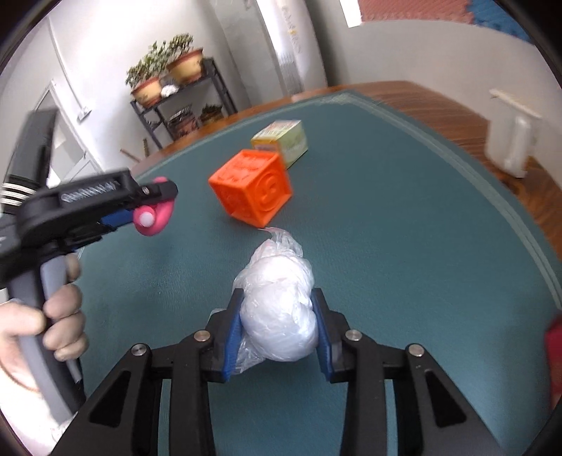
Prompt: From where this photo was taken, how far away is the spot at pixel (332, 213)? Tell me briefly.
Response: 19.3 centimetres from the camera.

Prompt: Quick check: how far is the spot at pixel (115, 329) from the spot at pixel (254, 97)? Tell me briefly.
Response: Approximately 144.8 centimetres.

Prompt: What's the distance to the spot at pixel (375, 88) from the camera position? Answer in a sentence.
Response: I'd estimate 42.2 centimetres.

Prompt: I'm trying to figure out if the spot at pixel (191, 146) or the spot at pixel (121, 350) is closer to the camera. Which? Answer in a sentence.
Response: The spot at pixel (121, 350) is closer.

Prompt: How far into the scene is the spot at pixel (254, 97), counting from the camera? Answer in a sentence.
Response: I'd estimate 119.0 centimetres.

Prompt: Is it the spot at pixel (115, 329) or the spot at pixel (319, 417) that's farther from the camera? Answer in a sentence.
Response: The spot at pixel (115, 329) is deeper.

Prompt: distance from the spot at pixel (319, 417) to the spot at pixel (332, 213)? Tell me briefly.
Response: Somewhere around 16.6 centimetres.

